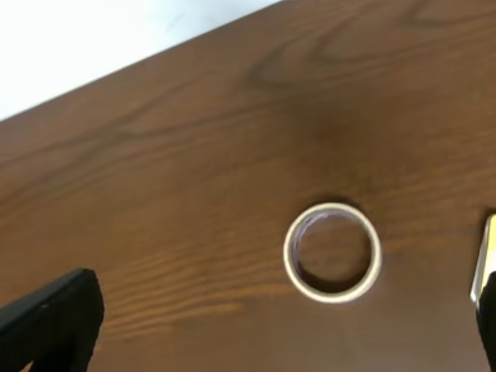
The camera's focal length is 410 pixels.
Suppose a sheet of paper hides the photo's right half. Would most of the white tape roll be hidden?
yes
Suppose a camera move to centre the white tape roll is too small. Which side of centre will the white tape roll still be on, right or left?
right
